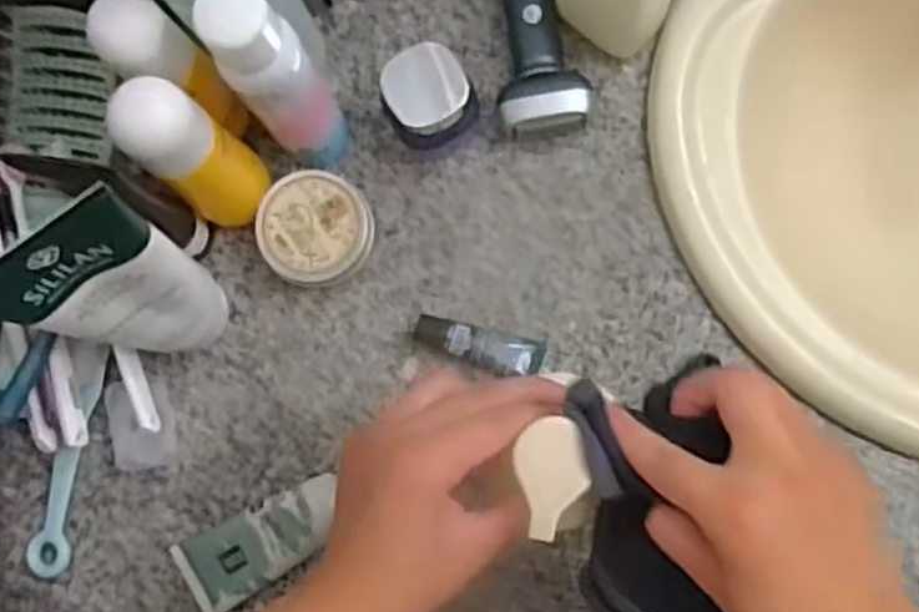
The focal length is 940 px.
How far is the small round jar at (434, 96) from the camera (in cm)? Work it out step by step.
Edge pixels: (404, 48), (452, 144)
Physical size: about 6.5 cm
Apparent size = sqrt((452 - 404)^2 + (144 - 48)^2) = 107 px
Depth = focal length * physical size / apparent size = 940 * 6.5 / 107 = 57.1 cm
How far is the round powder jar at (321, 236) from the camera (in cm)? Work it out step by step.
Edge pixels: (254, 228), (375, 228)
Physical size: about 7.6 cm
Apparent size = 375 - 254 = 121 px
Depth = focal length * physical size / apparent size = 940 * 7.6 / 121 = 59.0 cm
